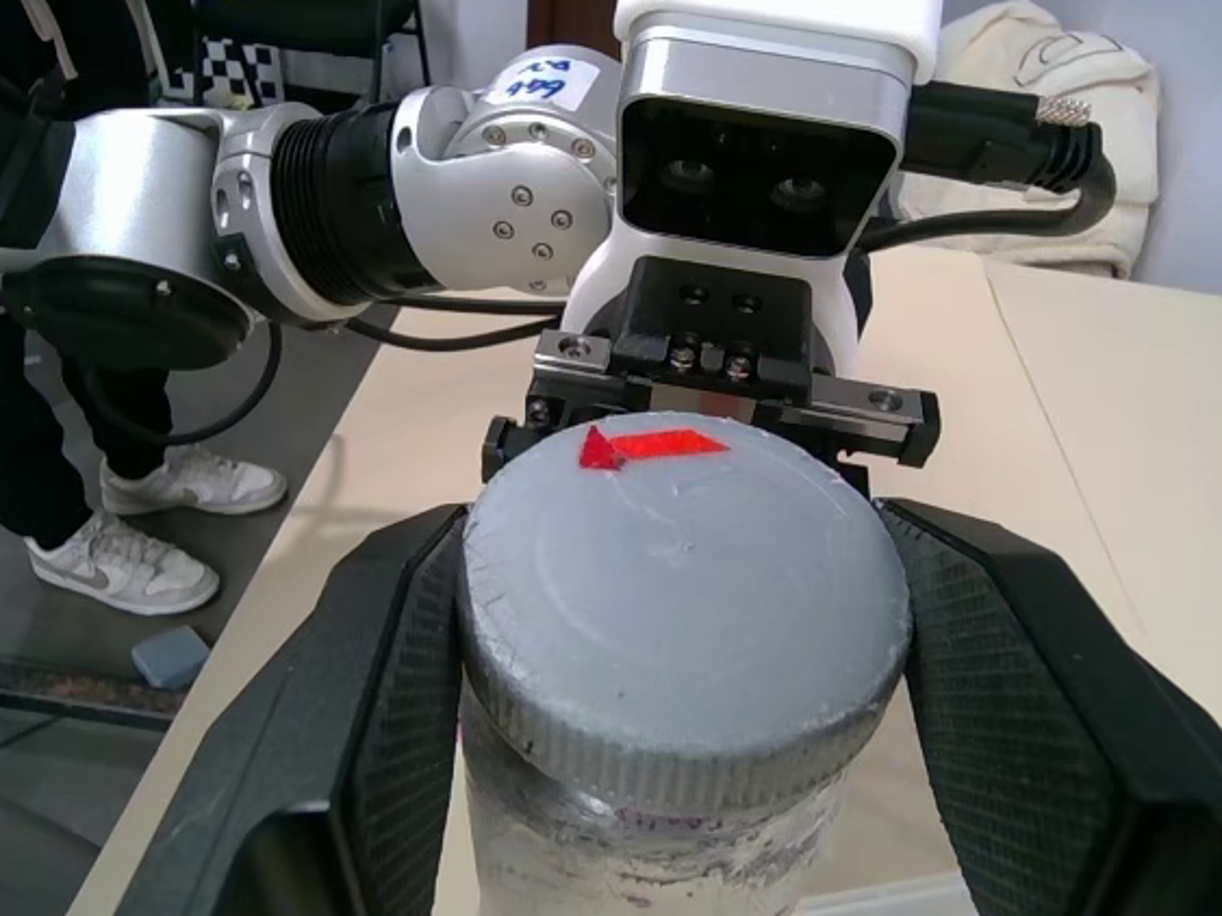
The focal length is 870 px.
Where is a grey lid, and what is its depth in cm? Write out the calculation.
Location: (686, 630)
Endpoints: (463, 613), (906, 613)
Size in the image = 906 - 463 = 443 px
Real size ≈ 4.4 cm
Depth = focal length × real size / size in the image = 870 × 4.4 / 443 = 8.6 cm
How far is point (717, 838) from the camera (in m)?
0.082
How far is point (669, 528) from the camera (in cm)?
9.1
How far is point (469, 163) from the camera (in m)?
0.237
